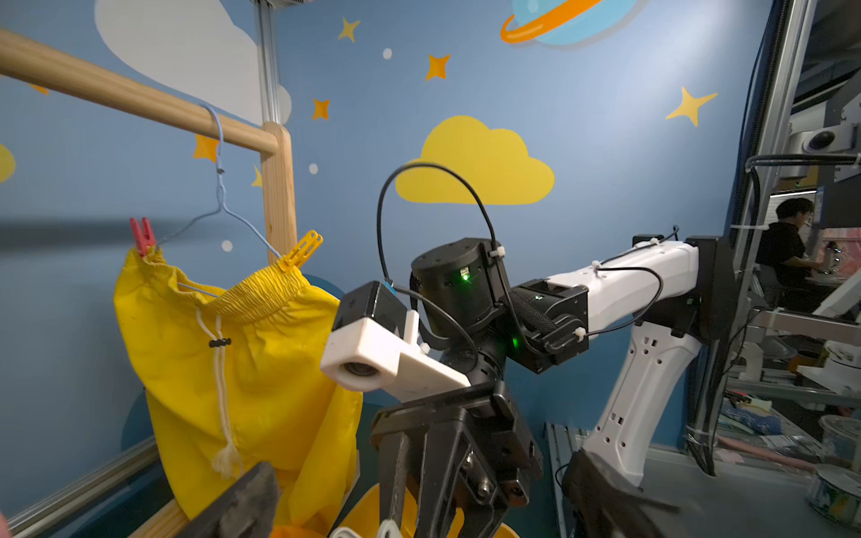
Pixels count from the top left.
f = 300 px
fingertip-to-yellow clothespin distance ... 30 centimetres
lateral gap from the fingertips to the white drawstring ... 26 centimetres to the left
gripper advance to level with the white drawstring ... 19 centimetres
